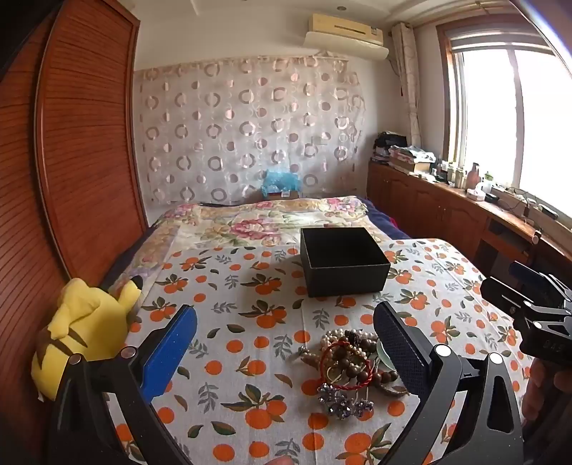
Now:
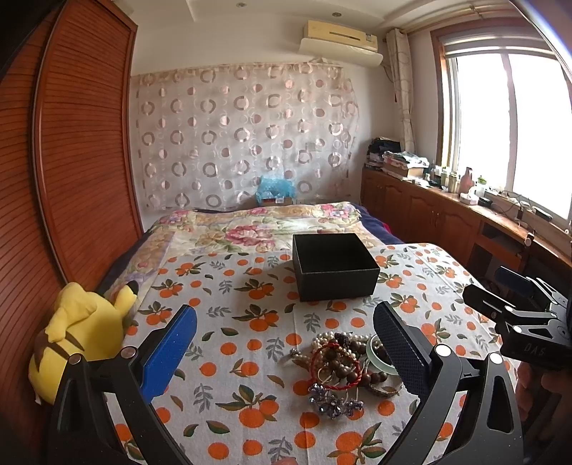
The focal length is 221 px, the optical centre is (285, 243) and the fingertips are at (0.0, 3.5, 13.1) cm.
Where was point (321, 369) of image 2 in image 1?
[330, 368]
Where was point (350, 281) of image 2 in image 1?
[360, 276]
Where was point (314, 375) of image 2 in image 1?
[324, 374]
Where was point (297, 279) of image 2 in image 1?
[305, 274]
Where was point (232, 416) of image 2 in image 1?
[238, 417]
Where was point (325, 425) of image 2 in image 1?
[334, 426]
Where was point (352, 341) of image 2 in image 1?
[363, 339]
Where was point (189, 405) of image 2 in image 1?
[193, 404]
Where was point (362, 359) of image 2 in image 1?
[372, 358]
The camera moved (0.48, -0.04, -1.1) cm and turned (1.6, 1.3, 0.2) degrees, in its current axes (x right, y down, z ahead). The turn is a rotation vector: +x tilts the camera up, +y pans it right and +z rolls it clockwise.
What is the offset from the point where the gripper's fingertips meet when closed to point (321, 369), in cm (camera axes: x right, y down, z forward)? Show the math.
In image 1: (330, 368)
Lens distortion: too large to triangulate
Depth ~ 22.5 cm
Right of the camera ~ 4.2 cm
Down from the camera ~ 14.7 cm
Offset = (right, down, depth) - fingertips = (4.2, 14.7, 22.5) - (0.0, 3.5, 13.1) = (4.2, 11.2, 9.4) cm
Between the fingers? no
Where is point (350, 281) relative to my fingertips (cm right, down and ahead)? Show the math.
In image 1: (360, 276)
Lens distortion: small
Corrected for the turn = (360, 276) rotated by (-1.6, -1.3, -0.2) degrees = (355, 282)
Parallax in x = 355 - 350 = 5 px, too small to triangulate
Depth ~ 32.5 cm
Right of the camera ~ 10.0 cm
Down from the camera ~ 5.8 cm
Offset = (right, down, depth) - fingertips = (10.0, 5.8, 32.5) - (0.0, 3.5, 13.1) = (10.0, 2.3, 19.4) cm
Between the fingers? no
